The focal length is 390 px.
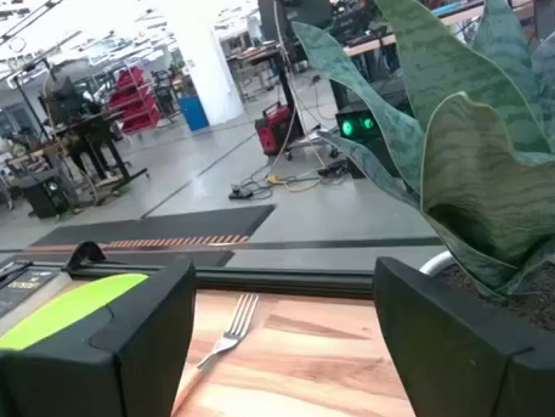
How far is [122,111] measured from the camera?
14.699 ft

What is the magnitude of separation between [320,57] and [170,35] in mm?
5500

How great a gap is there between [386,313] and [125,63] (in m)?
5.431

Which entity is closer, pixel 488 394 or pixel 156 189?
pixel 488 394

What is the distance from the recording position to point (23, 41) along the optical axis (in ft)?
14.108

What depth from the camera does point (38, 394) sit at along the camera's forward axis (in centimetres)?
4.0

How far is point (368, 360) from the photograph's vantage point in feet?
1.009

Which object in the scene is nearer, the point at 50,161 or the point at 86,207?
the point at 50,161

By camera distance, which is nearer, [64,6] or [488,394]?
[488,394]

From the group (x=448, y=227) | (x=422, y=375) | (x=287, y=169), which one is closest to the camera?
(x=422, y=375)

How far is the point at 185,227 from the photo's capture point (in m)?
3.348

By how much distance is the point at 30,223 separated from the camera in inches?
179.25

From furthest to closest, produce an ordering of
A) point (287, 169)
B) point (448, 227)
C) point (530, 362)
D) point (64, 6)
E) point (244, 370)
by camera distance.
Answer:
point (64, 6), point (287, 169), point (244, 370), point (448, 227), point (530, 362)

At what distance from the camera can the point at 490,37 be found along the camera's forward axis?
0.695 feet

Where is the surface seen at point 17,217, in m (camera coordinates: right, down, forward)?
(-3.328, 0.109, 4.795)

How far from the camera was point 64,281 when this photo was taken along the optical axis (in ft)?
2.054

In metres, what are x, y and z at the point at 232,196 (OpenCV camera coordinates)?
(-0.424, -0.113, 3.671)

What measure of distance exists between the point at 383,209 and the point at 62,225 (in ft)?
11.945

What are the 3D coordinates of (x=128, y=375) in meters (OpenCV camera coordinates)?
(-0.024, 0.027, 0.062)

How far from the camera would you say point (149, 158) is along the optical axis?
545.7cm

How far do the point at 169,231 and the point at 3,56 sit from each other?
10.064ft

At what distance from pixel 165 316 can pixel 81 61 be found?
5.311m

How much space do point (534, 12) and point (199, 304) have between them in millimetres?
3047
